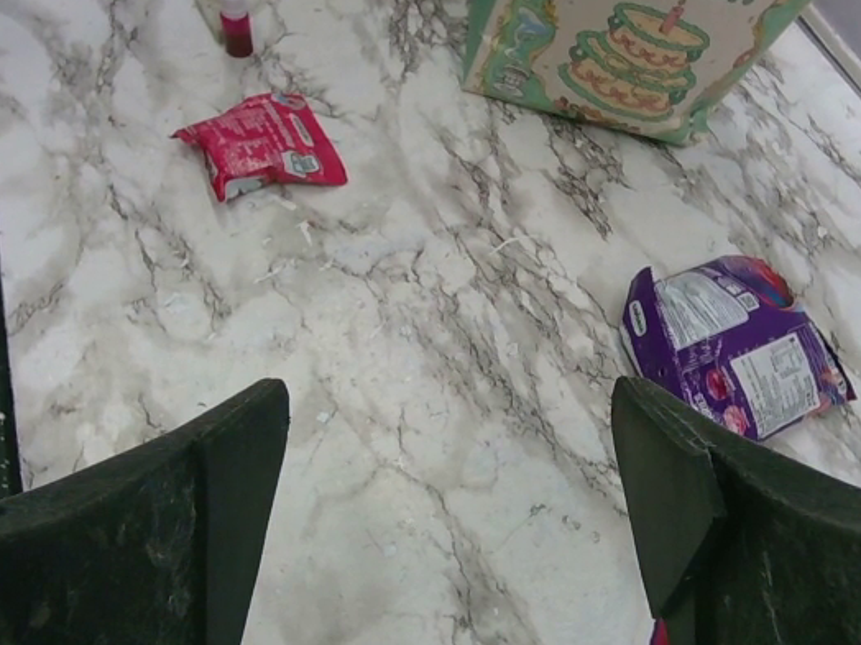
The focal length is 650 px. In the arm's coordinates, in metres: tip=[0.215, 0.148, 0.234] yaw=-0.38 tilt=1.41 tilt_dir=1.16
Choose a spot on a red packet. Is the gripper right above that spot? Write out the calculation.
Red packet: pixel (270, 141)
Going straight down, the gripper lands at: (385, 556)
Offset right in the image ≈ -0.092 m
Offset up in the image ≈ 0.258 m
Image right, in the arm's axes = (cos(yaw), sin(yaw)) = (cos(-0.38), sin(-0.38)) = (0.929, -0.371)
Image up, in the arm's axes = (-sin(yaw), cos(yaw)) = (0.371, 0.929)
Move = offset right × image right + offset up × image up = -0.092 × (0.929, -0.371) + 0.258 × (0.371, 0.929) = (0.010, 0.274) m
Goal = tip + move = (0.215, 0.148) + (0.010, 0.274) = (0.225, 0.422) m
Distance to move = √(0.010² + 0.274²) = 0.274 m
Lined up (within 0.02 m)? 0.274 ≥ 0.02, so no
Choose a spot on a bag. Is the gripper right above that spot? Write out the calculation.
Bag: pixel (620, 20)
Going straight down, the gripper lands at: (385, 556)
Offset right in the image ≈ 0.126 m
Offset up in the image ≈ 0.312 m
Image right, in the arm's axes = (cos(yaw), sin(yaw)) = (cos(-0.38), sin(-0.38)) = (0.929, -0.371)
Image up, in the arm's axes = (-sin(yaw), cos(yaw)) = (0.371, 0.929)
Move = offset right × image right + offset up × image up = 0.126 × (0.929, -0.371) + 0.312 × (0.371, 0.929) = (0.233, 0.243) m
Goal = tip + move = (0.215, 0.148) + (0.233, 0.243) = (0.448, 0.391) m
Distance to move = √(0.233² + 0.243²) = 0.337 m
Lined up (within 0.02 m)? 0.337 ≥ 0.02, so no
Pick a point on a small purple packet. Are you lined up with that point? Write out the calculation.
Small purple packet: pixel (718, 332)
Going straight down, the gripper lands at: (385, 556)
Offset right in the image ≈ 0.189 m
Offset up in the image ≈ 0.123 m
Image right, in the arm's axes = (cos(yaw), sin(yaw)) = (cos(-0.38), sin(-0.38)) = (0.929, -0.371)
Image up, in the arm's axes = (-sin(yaw), cos(yaw)) = (0.371, 0.929)
Move = offset right × image right + offset up × image up = 0.189 × (0.929, -0.371) + 0.123 × (0.371, 0.929) = (0.221, 0.044) m
Goal = tip + move = (0.215, 0.148) + (0.221, 0.044) = (0.436, 0.192) m
Distance to move = √(0.221² + 0.044²) = 0.225 m
Lined up (within 0.02 m)? 0.225 ≥ 0.02, so no
